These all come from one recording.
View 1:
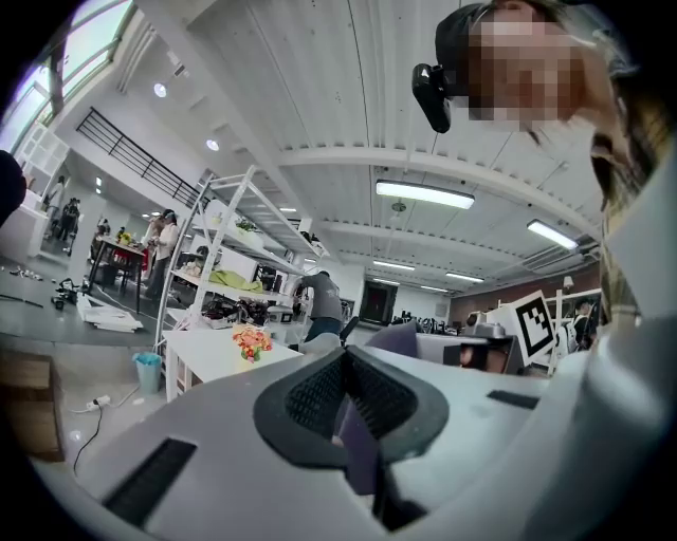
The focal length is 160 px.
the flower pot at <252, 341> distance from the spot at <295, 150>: 2.32 m.
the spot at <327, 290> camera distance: 1.96 m.
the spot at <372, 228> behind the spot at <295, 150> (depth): 1.62 m.
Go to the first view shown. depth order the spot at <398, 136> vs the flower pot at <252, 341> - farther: The spot at <398, 136>.
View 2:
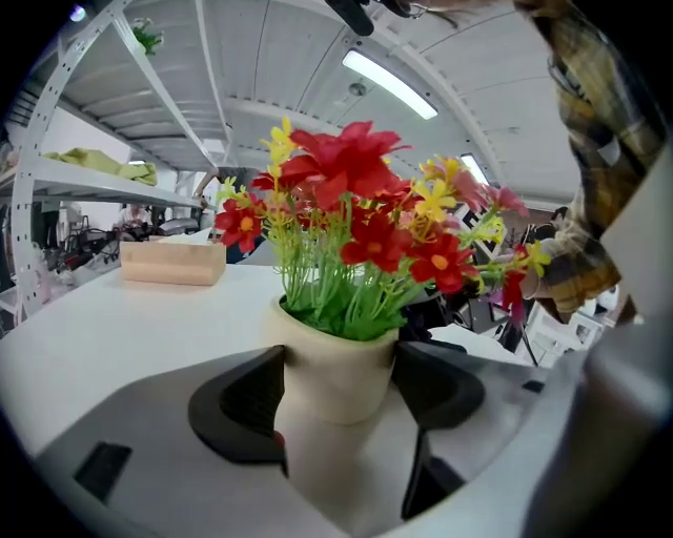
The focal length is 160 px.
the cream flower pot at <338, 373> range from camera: 0.07 m.
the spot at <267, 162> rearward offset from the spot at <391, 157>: 0.94 m.
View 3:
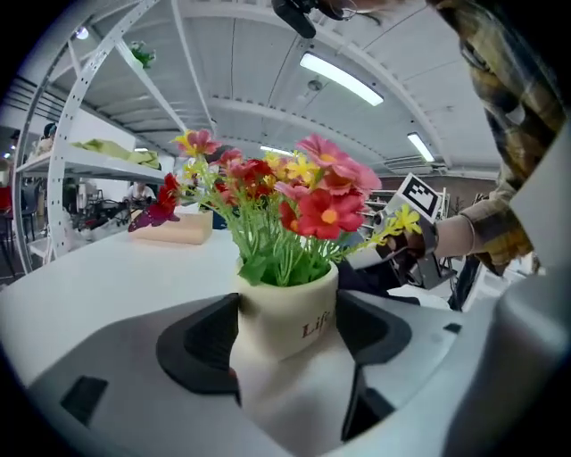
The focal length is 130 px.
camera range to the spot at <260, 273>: 0.08 m.
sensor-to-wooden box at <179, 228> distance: 0.30 m.
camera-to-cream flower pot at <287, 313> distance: 0.07 m.
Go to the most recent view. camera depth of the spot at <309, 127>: 2.65 m.
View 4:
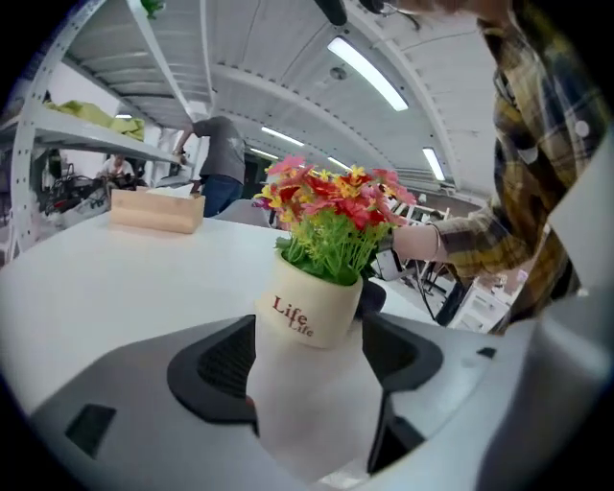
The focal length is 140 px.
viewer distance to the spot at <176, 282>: 0.15 m.
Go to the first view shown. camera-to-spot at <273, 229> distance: 2.05 m.
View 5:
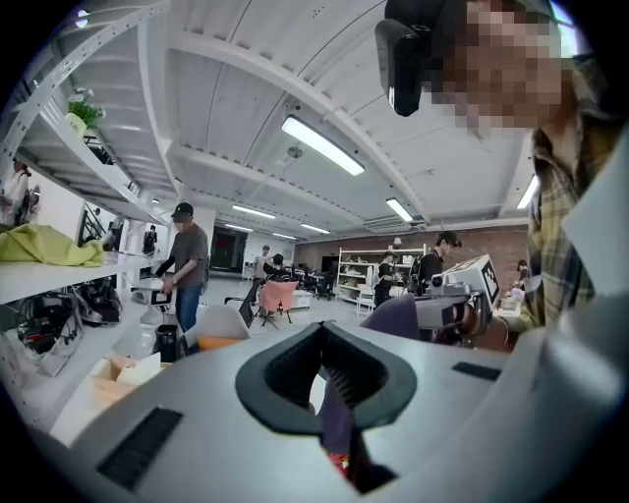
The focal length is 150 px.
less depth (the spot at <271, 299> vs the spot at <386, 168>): The spot at <386, 168>.
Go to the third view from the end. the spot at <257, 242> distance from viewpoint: 0.09 m.
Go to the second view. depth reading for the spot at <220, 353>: 0.13 m.
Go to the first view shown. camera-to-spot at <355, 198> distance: 2.65 m.
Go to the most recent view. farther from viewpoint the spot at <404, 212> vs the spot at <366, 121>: The spot at <404, 212>.
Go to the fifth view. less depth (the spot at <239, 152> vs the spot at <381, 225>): The spot at <239, 152>.
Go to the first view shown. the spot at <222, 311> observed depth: 1.34 m.
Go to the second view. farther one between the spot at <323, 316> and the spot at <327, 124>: The spot at <327, 124>.
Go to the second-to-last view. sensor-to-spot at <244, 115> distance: 3.02 m.
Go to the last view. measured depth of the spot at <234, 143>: 1.87 m.
